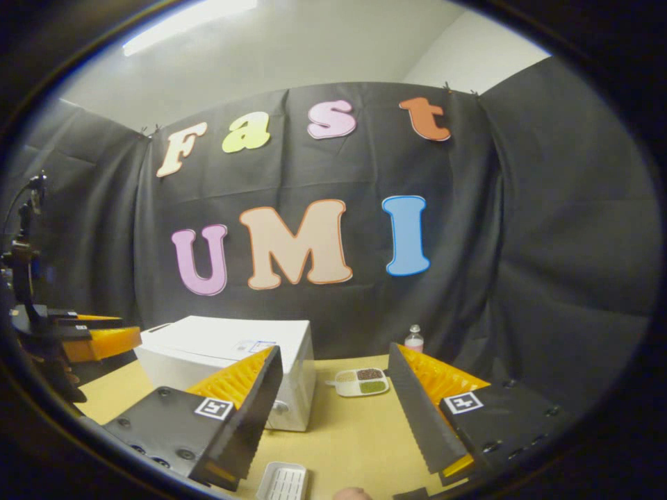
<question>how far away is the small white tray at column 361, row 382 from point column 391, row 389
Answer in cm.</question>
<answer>10.5 cm</answer>
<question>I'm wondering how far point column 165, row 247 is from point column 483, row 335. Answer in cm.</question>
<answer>157.2 cm</answer>
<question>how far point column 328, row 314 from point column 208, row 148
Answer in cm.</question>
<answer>100.4 cm</answer>
